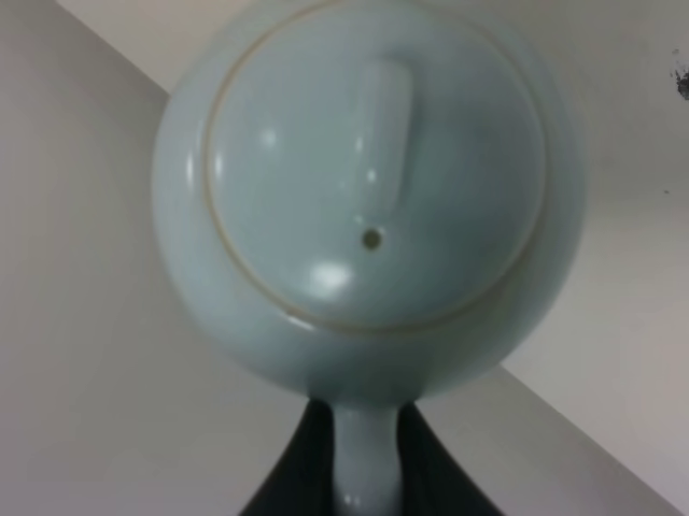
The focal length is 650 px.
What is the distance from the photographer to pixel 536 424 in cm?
36.9

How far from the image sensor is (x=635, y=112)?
0.20 metres

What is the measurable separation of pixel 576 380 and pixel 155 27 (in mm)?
275

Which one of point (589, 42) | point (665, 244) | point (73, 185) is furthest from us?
point (73, 185)

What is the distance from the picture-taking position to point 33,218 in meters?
0.38

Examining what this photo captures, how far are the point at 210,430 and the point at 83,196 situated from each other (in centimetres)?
15.6

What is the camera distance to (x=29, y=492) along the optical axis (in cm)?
33.4

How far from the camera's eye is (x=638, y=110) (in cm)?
20.4

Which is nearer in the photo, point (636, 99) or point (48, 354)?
point (636, 99)

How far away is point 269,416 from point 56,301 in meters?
0.14

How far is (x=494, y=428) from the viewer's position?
0.37 m

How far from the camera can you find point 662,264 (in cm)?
24.1

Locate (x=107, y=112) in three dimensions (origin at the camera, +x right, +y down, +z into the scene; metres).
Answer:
(-0.148, -0.091, 0.401)

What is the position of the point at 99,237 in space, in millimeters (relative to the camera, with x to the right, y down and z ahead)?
(-145, -14, 381)

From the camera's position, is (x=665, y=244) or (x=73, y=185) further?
(x=73, y=185)

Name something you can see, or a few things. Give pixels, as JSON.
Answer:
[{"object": "blue porcelain teapot", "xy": [367, 194]}]

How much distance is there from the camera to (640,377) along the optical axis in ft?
0.96

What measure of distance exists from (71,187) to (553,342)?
283 millimetres
